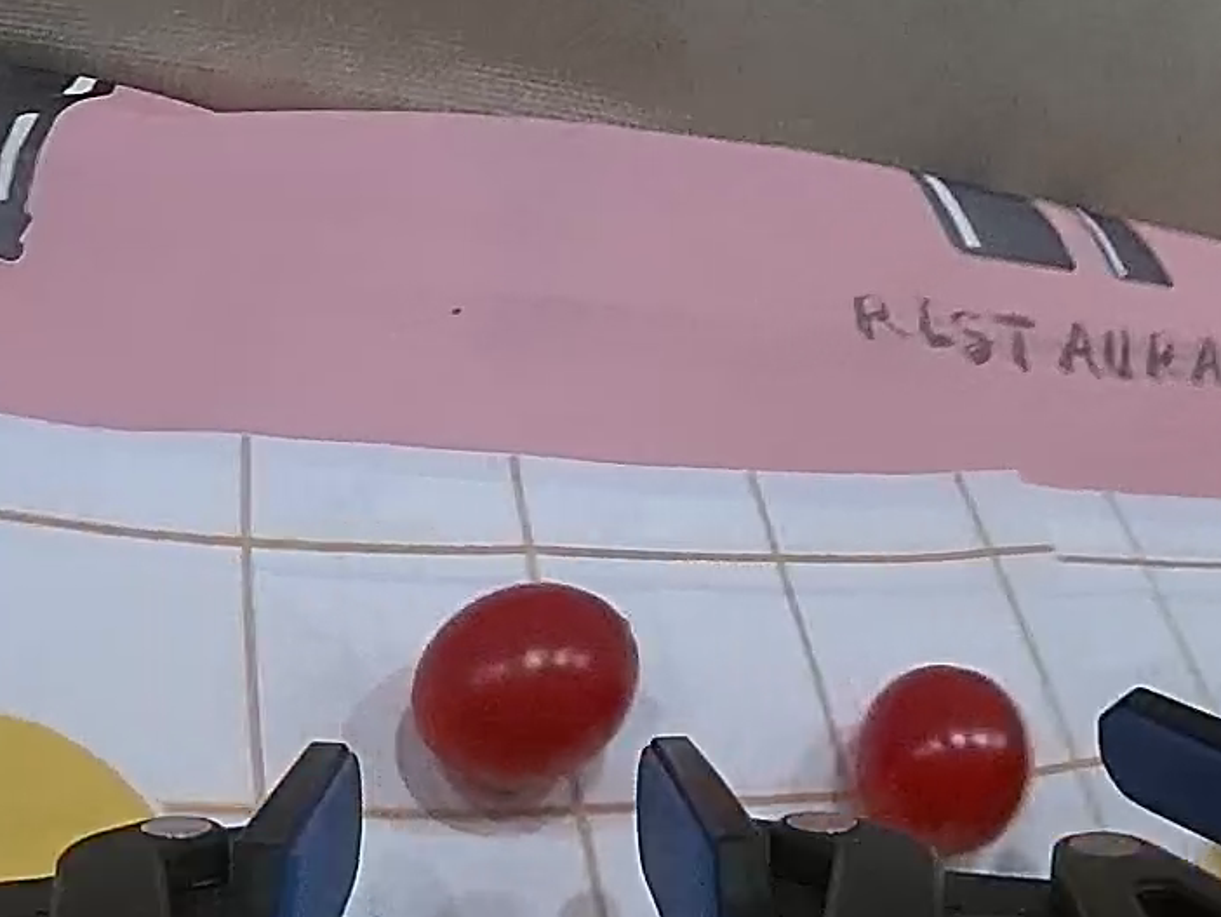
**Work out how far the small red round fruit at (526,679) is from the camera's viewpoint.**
About 18.1 centimetres.

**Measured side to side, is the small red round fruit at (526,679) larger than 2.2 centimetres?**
yes

